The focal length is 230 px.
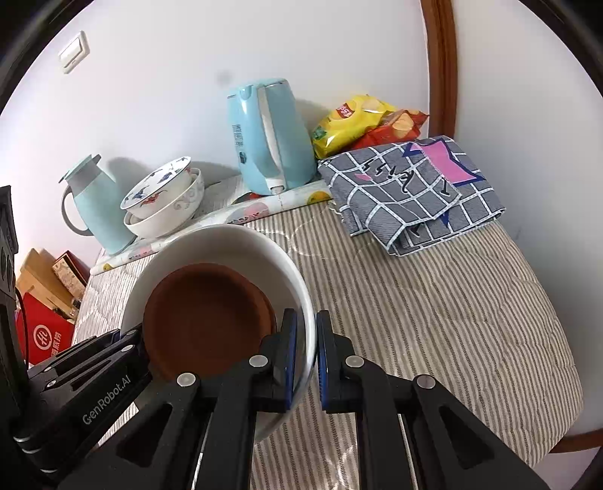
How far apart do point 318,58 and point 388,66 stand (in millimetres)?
162

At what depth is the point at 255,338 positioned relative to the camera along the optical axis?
0.113m

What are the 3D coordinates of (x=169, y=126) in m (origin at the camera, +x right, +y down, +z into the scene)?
(-0.301, -0.287, 0.384)

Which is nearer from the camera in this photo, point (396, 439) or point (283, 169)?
point (396, 439)

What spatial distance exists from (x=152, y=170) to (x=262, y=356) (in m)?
0.568

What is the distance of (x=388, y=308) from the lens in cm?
24.9

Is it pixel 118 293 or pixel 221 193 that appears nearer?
pixel 118 293

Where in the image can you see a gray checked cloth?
[410, 188]

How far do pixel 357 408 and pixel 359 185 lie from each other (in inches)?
10.89

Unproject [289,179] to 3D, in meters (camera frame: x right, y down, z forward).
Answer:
(-0.029, -0.132, 0.381)

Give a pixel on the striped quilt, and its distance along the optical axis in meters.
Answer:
(433, 301), 0.244 meters

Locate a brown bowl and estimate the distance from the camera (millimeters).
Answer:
[207,316], 118 millimeters

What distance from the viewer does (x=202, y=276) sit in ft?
0.386

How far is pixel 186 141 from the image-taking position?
422mm

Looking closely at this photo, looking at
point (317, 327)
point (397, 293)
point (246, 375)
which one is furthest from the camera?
point (397, 293)

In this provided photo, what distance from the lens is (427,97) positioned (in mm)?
427

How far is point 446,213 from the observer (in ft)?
0.980

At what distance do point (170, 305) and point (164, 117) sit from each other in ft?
1.566

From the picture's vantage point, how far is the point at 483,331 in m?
0.203

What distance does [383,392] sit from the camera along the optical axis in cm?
6.1
